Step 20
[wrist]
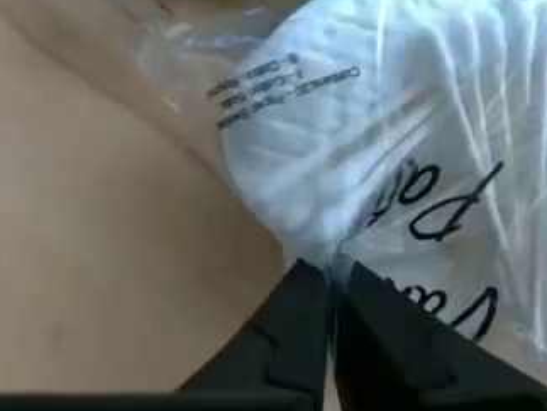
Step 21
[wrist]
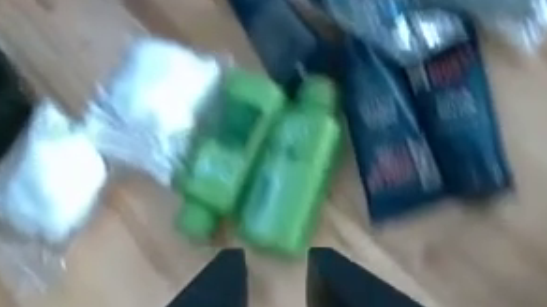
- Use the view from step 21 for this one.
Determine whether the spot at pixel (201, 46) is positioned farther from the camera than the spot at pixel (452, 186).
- Yes
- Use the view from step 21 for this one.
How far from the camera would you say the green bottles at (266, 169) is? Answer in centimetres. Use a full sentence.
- The camera is separated from the green bottles at (266, 169) by 33.3 cm.
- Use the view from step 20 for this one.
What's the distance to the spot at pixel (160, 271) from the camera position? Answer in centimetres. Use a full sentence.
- In camera coordinates, the spot at pixel (160, 271) has a depth of 13.1 cm.
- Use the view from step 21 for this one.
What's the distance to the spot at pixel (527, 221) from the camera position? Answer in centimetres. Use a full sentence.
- The distance from the camera to the spot at pixel (527, 221) is 30.8 cm.
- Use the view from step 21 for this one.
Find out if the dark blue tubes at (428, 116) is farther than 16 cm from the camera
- Yes
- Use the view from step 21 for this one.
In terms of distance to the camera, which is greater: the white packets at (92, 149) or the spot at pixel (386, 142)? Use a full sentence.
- Between the white packets at (92, 149) and the spot at pixel (386, 142), the greater distance from the camera belongs to the white packets at (92, 149).
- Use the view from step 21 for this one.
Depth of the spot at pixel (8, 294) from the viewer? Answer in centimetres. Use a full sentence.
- The depth at the spot at pixel (8, 294) is 37.8 cm.
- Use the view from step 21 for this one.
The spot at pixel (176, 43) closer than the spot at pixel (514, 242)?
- No
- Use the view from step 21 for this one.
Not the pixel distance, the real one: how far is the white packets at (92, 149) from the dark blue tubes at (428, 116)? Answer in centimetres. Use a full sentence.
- The vector from the white packets at (92, 149) to the dark blue tubes at (428, 116) has a length of 20.4 cm.
